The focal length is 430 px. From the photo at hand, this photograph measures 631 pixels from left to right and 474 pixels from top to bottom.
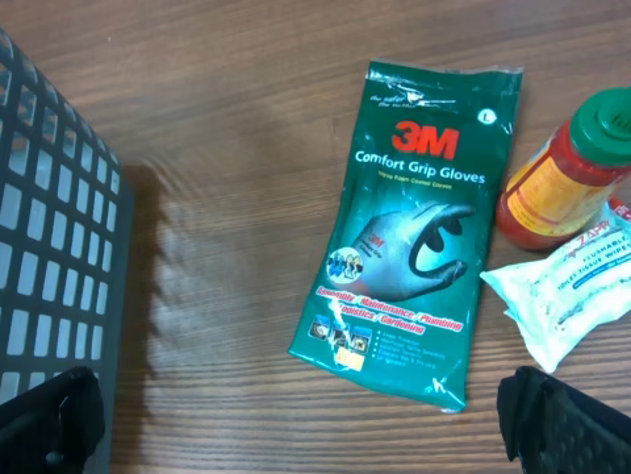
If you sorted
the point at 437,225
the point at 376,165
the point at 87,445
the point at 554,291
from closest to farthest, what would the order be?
the point at 87,445, the point at 554,291, the point at 437,225, the point at 376,165

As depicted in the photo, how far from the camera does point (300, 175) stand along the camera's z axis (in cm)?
41.0

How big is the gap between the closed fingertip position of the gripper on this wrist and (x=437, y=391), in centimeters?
25.7

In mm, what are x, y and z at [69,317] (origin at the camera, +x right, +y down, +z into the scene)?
(-178, 58, 303)

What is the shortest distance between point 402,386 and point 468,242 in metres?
0.126

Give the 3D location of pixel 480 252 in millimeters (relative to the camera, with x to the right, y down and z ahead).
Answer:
(133, 12, 348)

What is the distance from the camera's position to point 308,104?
43.4cm

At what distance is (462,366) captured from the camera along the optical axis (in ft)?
1.057

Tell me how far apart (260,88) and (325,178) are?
12.9cm

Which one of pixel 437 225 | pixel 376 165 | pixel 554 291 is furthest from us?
pixel 376 165

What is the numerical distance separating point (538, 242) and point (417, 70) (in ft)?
0.638

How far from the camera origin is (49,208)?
288mm

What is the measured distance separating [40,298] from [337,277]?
214 millimetres

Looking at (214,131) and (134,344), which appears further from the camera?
(214,131)

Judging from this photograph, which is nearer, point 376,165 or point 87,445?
point 87,445

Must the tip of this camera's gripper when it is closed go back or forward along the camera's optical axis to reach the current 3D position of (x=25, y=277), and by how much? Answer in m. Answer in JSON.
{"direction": "forward", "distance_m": 0.168}

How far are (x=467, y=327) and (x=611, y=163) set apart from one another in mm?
154

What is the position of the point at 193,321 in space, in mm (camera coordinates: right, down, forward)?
(-110, 77, 384)

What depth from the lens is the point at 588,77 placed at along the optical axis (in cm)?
39.3

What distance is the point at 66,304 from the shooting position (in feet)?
0.990

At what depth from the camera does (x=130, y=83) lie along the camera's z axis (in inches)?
19.03

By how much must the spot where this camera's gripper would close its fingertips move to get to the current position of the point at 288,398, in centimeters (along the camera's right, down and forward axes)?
(-2.0, 9.9, 25.5)

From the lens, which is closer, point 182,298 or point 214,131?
point 182,298

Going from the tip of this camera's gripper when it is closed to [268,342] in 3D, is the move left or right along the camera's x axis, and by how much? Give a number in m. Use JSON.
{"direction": "left", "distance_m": 0.038}

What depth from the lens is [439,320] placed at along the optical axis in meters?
0.334

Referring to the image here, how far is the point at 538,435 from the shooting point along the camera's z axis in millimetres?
86

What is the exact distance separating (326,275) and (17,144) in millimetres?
236
